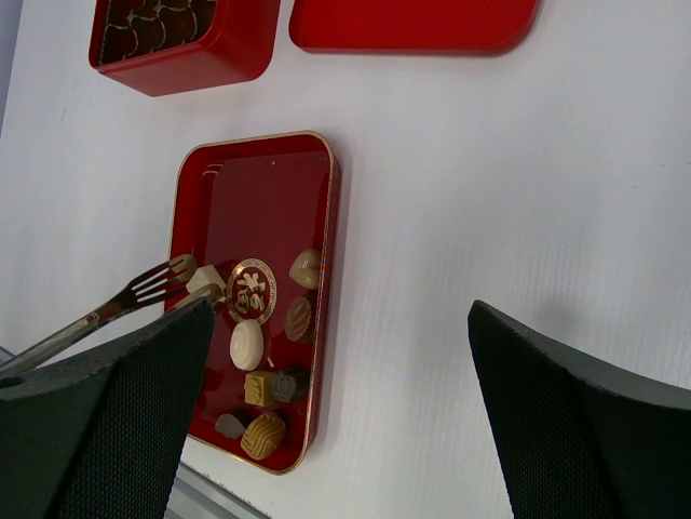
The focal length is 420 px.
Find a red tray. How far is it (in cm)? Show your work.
Pixel: (259, 204)
Opposite edges: (225, 451), (255, 138)
Apparent size = sqrt((255 - 225)**2 + (451 - 138)**2) = 314 px
Real size ~ 23.7 cm
Depth = focal length * real size / apparent size = 420 * 23.7 / 314 = 31.7 cm
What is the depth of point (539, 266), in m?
0.228
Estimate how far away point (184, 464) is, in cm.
36.4
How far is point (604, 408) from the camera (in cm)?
7.2
